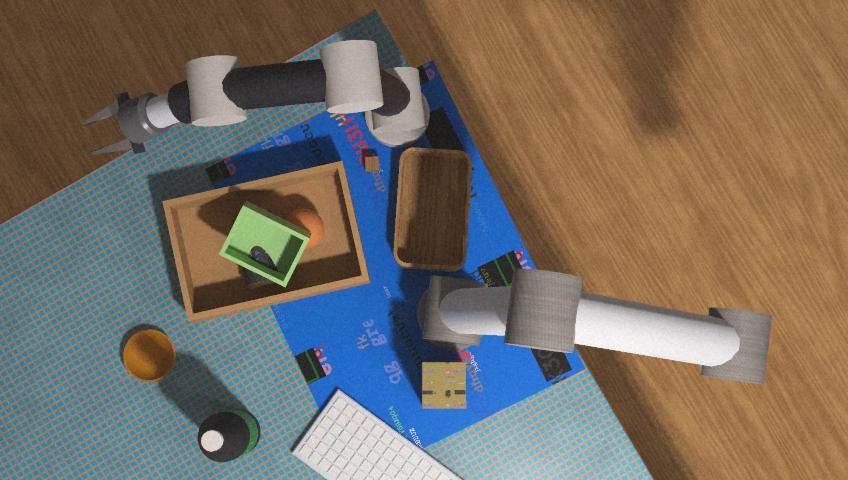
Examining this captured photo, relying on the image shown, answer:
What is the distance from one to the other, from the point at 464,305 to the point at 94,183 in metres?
0.719

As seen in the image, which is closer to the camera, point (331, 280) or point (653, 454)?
point (331, 280)

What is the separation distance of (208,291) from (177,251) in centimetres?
10.3

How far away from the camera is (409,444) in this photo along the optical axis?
7.844 feet

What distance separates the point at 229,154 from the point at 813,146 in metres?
1.532

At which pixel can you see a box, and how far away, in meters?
(443, 385), 2.225 meters

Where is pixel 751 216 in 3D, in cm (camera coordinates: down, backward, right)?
(-5.4, -334.8, 75.4)

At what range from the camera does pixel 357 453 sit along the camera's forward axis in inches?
94.07

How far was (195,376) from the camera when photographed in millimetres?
2415

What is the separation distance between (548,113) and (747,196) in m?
0.497

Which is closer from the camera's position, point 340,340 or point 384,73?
point 384,73

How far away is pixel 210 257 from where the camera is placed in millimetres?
2429

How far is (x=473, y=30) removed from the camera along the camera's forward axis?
3.386 metres

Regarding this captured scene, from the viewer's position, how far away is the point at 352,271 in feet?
7.964

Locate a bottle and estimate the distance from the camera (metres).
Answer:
(228, 435), 2.173 metres

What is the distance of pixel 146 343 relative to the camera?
241.6 centimetres

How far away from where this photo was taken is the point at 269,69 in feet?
6.908

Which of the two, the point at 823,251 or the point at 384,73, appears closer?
the point at 384,73

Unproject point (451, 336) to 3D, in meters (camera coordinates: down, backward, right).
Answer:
(0.148, -2.231, 0.042)
